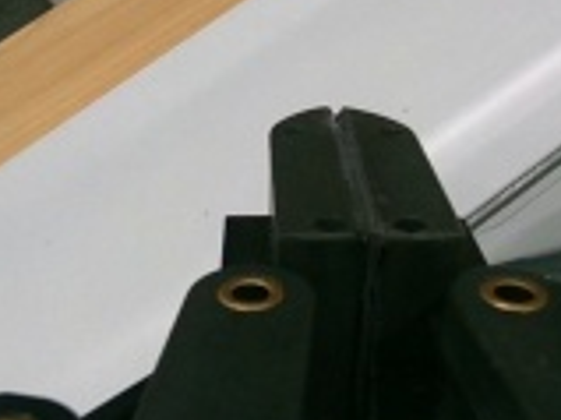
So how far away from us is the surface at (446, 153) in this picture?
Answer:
approximately 232 mm
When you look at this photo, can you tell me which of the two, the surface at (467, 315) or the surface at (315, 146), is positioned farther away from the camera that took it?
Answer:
the surface at (315, 146)
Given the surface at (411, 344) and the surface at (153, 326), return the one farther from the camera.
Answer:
the surface at (153, 326)
